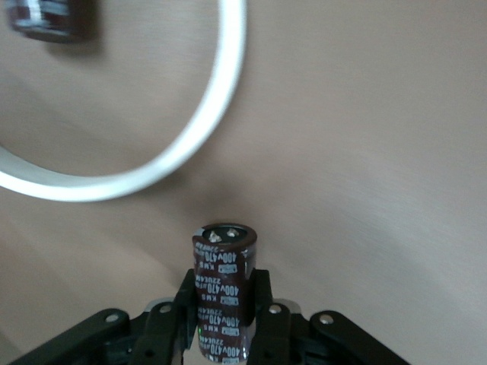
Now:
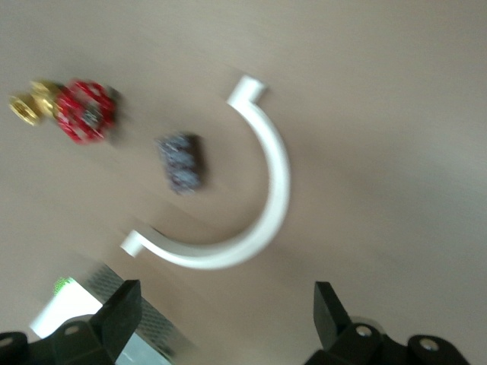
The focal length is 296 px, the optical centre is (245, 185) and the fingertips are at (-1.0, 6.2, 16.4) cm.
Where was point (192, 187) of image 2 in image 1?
[54, 37]
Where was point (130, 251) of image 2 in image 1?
out of view
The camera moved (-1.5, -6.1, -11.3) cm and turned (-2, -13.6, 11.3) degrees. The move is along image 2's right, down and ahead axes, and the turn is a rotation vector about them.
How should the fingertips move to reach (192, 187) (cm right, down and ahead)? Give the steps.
In image 1: (54, 37)
Lens distortion: small
Without the rotation = (54, 37) rotated by (2, 13.6, -11.3) degrees = (117, 73)
Parallax in y = 73 - 187 = -114 px
Pixels from centre = 73 - 185 = -112 px
Depth = (focal length * move down - pixels from centre * move ahead) / parallax = (296 * (-6.1) - (-112) * (-11.3)) / (-114) = (-1805.6 - 1265.6) / (-114) = -3071.2 / (-114) = 26.9 cm
Right of the camera = (x - centre x) * depth / focal length = (192 - 245) * 26.9 / 296 = -4.8 cm
Down from the camera = (y - centre y) * depth / focal length = (187 - 185) * 26.9 / 296 = 0.2 cm
From the fingertips = (right, down, depth) - fingertips = (-4.8, 0.2, 26.9) - (-1.0, 6.2, 16.4) = (-3.8, -6.0, 10.5) cm
Would the fingertips close on that exact spot? no
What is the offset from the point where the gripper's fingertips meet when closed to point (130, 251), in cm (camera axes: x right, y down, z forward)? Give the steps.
In image 1: out of view, so can't triangulate
Estimated depth: about 27.7 cm
Right of the camera = (x - centre x) * depth / focal length = (130 - 245) * 27.7 / 296 = -10.8 cm
Down from the camera = (y - centre y) * depth / focal length = (251 - 185) * 27.7 / 296 = 6.2 cm
From the fingertips = (right, down, depth) - fingertips = (-10.8, 6.2, 27.7) - (-1.0, 6.2, 16.4) = (-9.8, 0.0, 11.3) cm
Would the fingertips close on that exact spot? no
